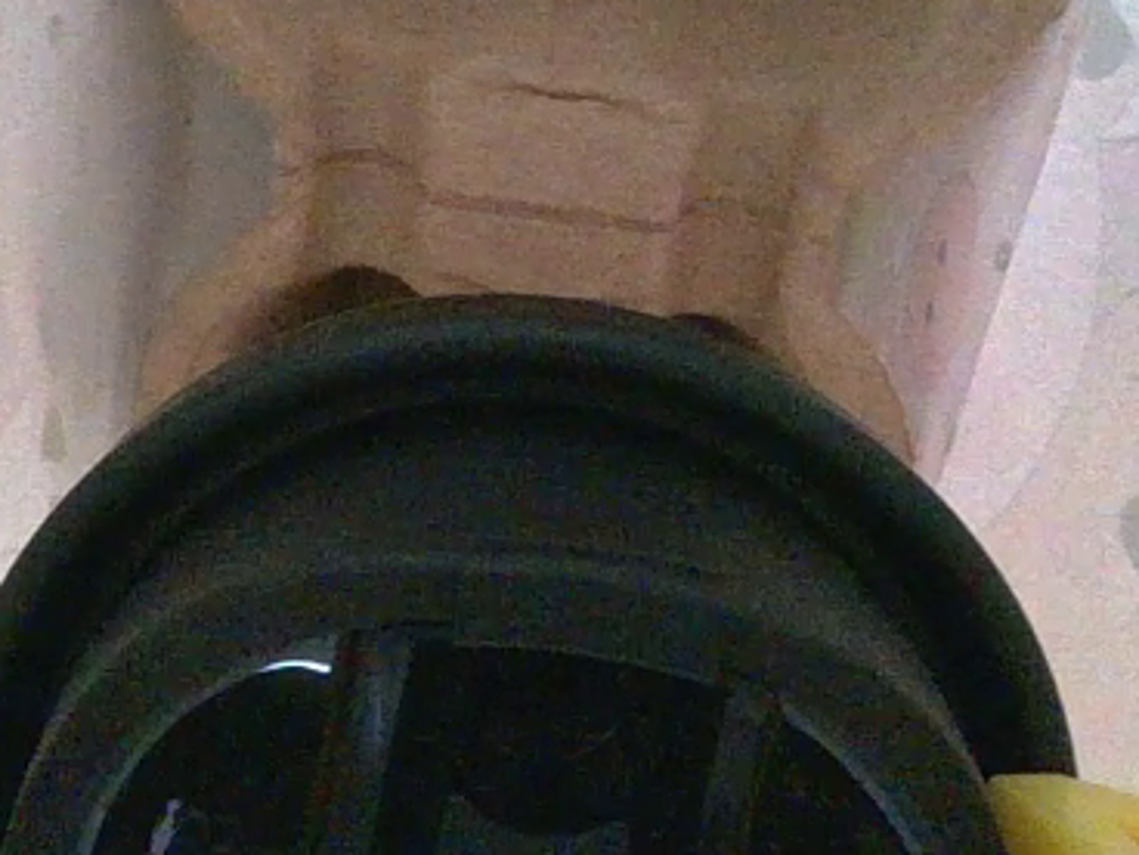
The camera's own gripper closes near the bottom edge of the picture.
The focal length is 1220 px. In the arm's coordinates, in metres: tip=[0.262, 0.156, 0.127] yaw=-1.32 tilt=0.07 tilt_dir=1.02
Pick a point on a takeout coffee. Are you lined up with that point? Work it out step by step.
Takeout coffee: pixel (484, 506)
Going straight down, the gripper lands at: (459, 830)
Error right in the image: about 0.002 m
Error up in the image: about 0.028 m
Image right, in the arm's axes = (cos(yaw), sin(yaw)) = (cos(-1.32), sin(-1.32)) = (0.248, -0.969)
Image up, in the arm's axes = (-sin(yaw), cos(yaw)) = (0.969, 0.248)
Move = error right * image right + error up * image up = 0.002 * (0.248, -0.969) + 0.028 * (0.969, 0.248) = (0.028, 0.005) m
Target = tip + move = (0.262, 0.156) + (0.028, 0.005) = (0.290, 0.161) m
Distance to move = sqrt(0.028^2 + 0.005^2) = 0.028 m
Lined up (within 0.02 m)? 0.028 >= 0.02, so no
